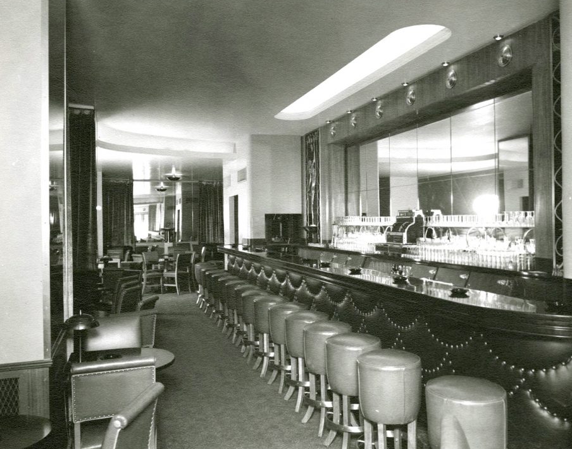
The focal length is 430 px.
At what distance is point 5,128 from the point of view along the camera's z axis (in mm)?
2192

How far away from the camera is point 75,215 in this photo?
564 cm

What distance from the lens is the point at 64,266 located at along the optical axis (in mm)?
4082

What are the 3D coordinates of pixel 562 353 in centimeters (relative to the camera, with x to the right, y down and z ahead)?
(135, 63, 214)

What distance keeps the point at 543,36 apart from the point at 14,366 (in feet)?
16.3

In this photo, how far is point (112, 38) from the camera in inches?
178

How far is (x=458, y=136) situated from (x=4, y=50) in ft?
17.5

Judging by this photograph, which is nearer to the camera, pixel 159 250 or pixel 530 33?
pixel 530 33

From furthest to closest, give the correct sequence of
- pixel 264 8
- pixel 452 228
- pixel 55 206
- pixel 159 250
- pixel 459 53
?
pixel 159 250 > pixel 452 228 > pixel 459 53 > pixel 264 8 > pixel 55 206

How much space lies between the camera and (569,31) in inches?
138

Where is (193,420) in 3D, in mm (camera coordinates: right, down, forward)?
(-718, 1529, 3417)

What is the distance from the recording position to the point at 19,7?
2229mm

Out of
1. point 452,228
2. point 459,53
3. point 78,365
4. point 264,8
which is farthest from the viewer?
point 452,228

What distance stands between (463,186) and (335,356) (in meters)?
3.97

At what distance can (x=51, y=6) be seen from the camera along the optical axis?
271 centimetres

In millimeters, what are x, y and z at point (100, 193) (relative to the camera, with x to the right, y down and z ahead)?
(-4753, -797, 11084)

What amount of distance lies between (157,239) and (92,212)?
10.1m

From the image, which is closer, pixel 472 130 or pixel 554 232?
pixel 554 232

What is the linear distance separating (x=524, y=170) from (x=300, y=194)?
18.1 ft

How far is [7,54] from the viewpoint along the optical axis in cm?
220

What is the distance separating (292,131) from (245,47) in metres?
4.61

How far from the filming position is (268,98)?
6.92 m
